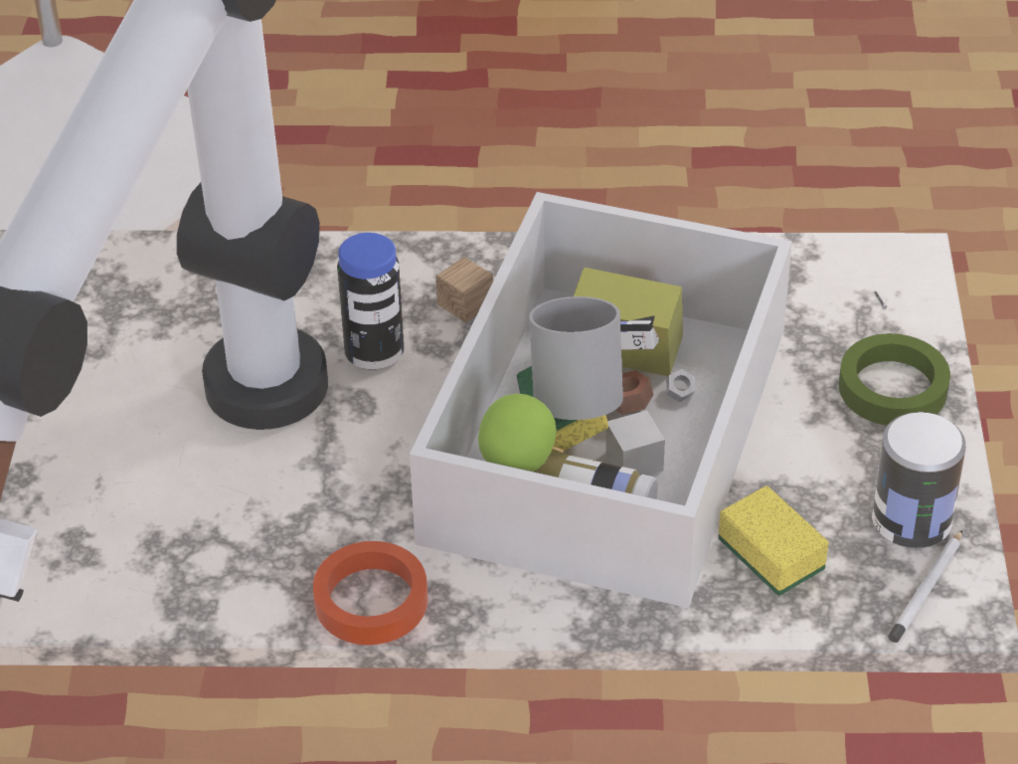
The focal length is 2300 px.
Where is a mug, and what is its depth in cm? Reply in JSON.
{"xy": [577, 356], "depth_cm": 207.5}
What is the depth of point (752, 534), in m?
2.08
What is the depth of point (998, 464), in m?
3.19
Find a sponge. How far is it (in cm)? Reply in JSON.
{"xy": [772, 540], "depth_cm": 207.0}
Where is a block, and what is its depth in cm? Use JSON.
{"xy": [463, 288], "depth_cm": 231.4}
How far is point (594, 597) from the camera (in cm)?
207.5
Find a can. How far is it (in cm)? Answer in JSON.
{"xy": [918, 479], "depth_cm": 204.4}
